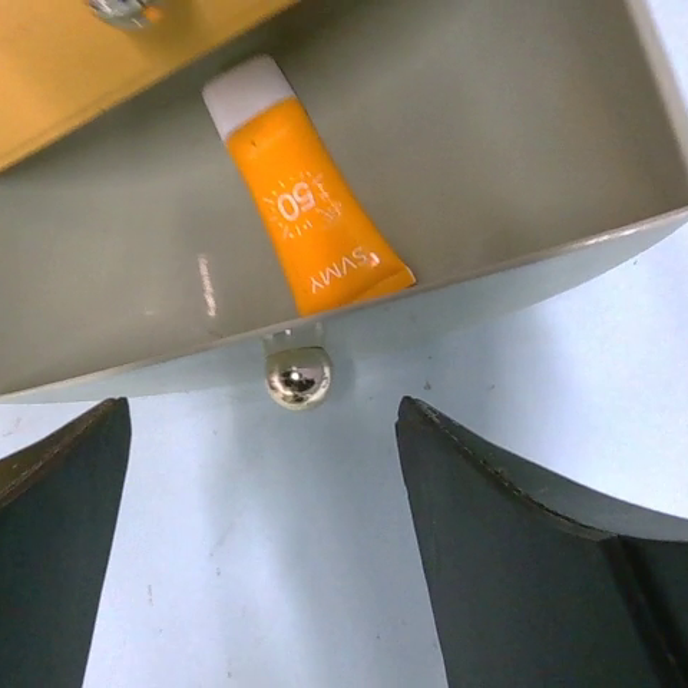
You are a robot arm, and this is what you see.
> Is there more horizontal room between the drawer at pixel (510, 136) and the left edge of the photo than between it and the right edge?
yes
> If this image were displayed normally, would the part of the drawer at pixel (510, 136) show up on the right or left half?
right
